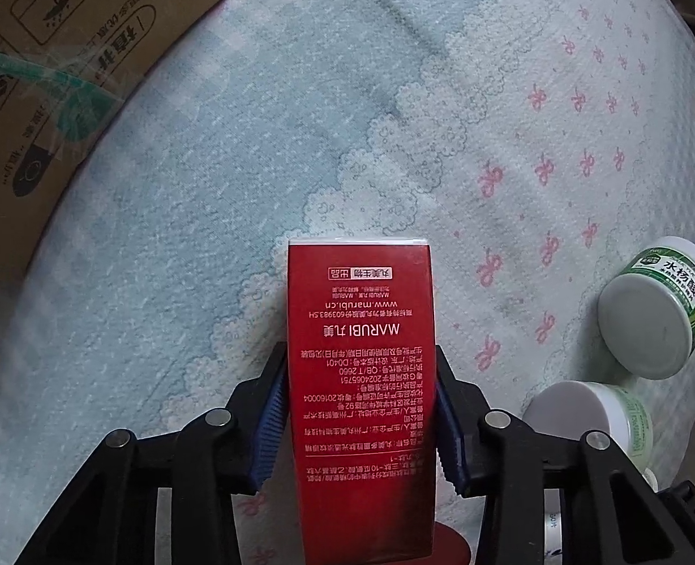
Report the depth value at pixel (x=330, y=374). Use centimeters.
It's 9.3 cm away.

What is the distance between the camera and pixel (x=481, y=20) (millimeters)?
It's 152 mm away.

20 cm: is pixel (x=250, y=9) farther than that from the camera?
No.

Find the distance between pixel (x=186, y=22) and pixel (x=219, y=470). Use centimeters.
Straight line: 18.0 cm.

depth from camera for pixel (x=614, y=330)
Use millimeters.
176 mm.

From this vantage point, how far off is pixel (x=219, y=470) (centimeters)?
6.6 cm, roughly.

